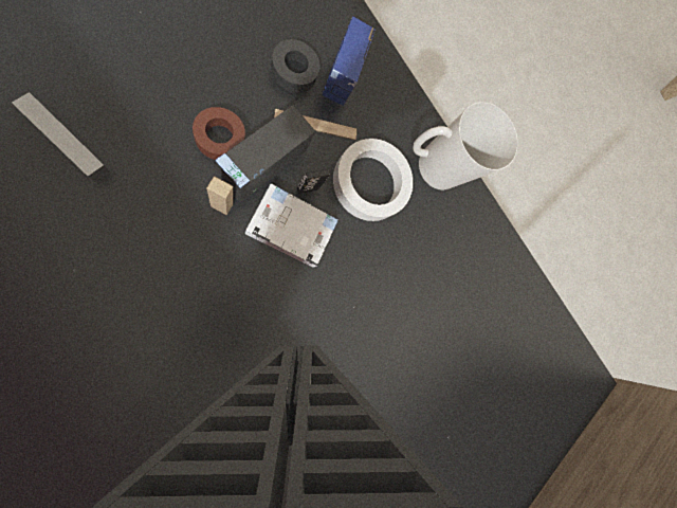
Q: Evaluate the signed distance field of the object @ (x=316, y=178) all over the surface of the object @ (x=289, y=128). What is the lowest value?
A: ~3.0 cm
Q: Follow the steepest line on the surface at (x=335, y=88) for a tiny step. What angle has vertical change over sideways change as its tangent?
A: ~90°
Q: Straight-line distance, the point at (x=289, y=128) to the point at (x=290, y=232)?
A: ~11.9 cm
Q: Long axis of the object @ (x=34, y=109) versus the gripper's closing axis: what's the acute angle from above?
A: ~44°
